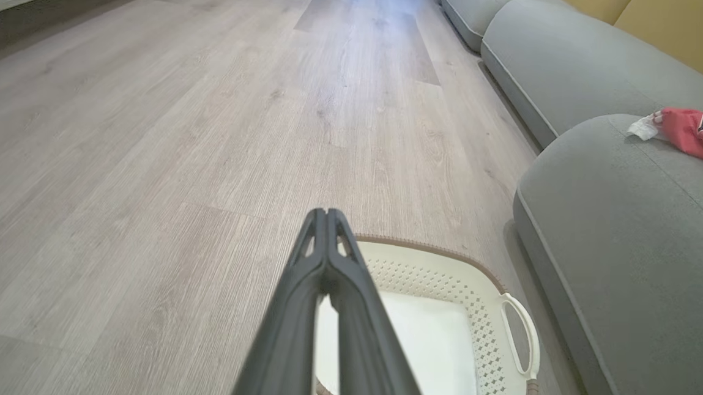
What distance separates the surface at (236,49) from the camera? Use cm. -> 116.4 cm.
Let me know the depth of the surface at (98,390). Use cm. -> 38.1 cm.
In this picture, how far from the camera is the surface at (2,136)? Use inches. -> 24.4 in.
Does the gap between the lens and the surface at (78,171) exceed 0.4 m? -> Yes.
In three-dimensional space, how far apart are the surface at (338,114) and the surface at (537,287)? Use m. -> 0.722 m.
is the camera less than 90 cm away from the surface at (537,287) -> Yes.
